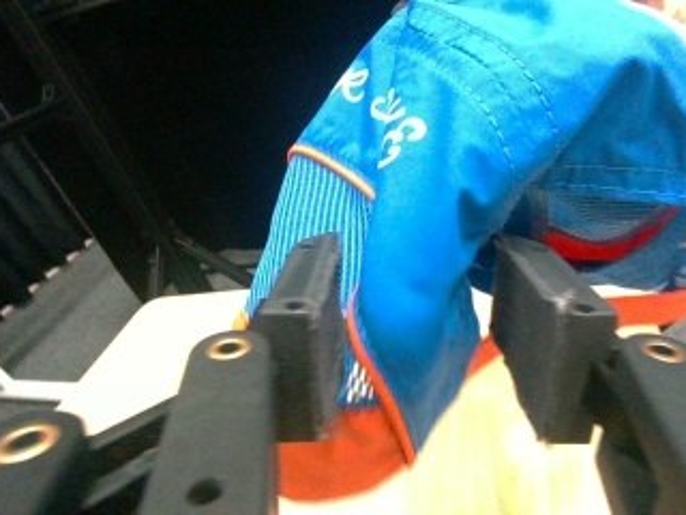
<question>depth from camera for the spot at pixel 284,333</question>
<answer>Somewhere near 7.5 cm.</answer>
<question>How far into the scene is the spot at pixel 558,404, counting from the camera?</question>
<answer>It's roughly 7.7 cm from the lens.</answer>
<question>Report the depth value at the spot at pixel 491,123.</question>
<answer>Roughly 10.5 cm from the viewpoint.</answer>
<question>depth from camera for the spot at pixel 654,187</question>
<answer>About 11.4 cm.</answer>
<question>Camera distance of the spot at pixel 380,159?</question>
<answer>Approximately 11.7 cm.</answer>
